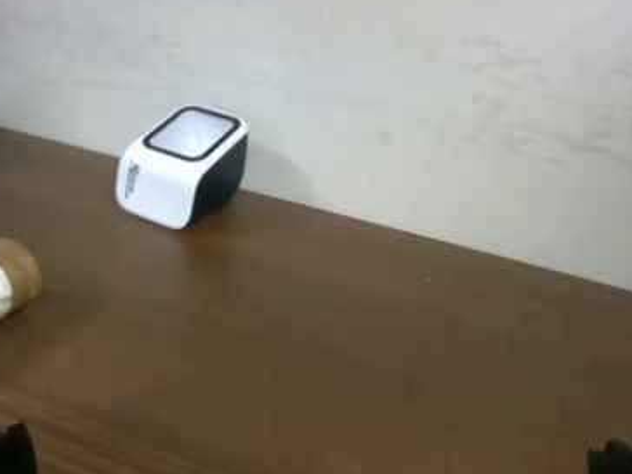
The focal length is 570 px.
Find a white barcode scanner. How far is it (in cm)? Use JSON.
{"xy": [179, 174], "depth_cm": 52.6}
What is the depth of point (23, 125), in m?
0.717
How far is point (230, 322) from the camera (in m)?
0.432
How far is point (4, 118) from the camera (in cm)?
71.9
